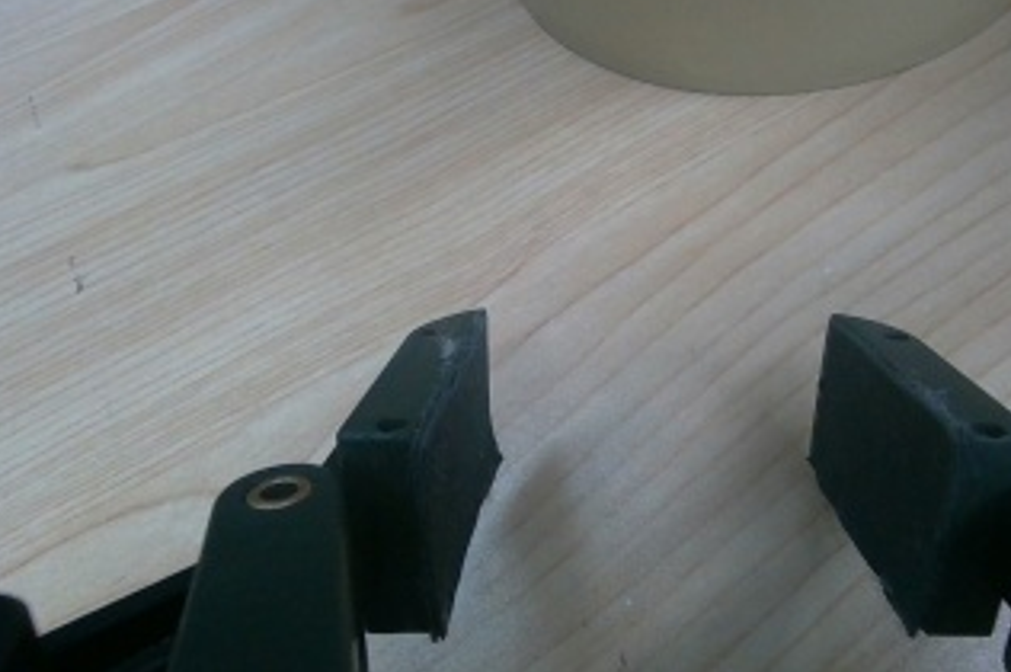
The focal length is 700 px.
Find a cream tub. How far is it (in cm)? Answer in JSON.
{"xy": [772, 17], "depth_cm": 13.5}
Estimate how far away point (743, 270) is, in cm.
13.1
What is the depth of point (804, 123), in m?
0.15
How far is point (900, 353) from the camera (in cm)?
8.3
